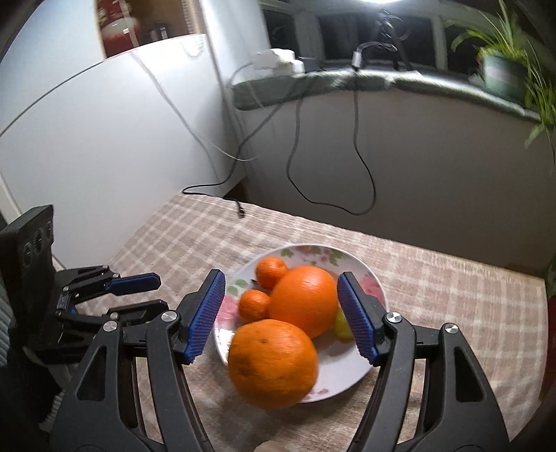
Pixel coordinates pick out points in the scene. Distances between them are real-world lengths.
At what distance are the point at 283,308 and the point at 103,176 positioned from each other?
0.447 metres

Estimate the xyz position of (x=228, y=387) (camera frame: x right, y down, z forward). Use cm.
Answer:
(-5.3, 17.6, 16.9)

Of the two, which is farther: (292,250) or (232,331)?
(292,250)

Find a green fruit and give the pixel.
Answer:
(342, 325)

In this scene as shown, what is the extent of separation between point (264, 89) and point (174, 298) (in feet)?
1.671

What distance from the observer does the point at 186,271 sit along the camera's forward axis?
30.6 centimetres

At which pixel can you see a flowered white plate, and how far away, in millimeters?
(370,280), 207 millimeters

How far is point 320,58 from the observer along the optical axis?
94.4 centimetres

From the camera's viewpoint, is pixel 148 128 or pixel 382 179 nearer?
pixel 148 128

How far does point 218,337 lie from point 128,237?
388 mm

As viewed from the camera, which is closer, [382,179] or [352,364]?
[352,364]

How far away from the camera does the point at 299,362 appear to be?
11.6 cm

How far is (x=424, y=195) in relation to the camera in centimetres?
44.5

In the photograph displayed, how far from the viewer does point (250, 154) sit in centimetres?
66.3

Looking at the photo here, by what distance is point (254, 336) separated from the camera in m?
0.132

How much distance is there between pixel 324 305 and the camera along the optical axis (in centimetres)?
17.1

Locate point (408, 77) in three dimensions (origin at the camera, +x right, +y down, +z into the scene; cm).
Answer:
(25.9, -28.5, 30.0)

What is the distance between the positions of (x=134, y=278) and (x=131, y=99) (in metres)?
0.415

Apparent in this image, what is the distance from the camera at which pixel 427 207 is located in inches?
18.08
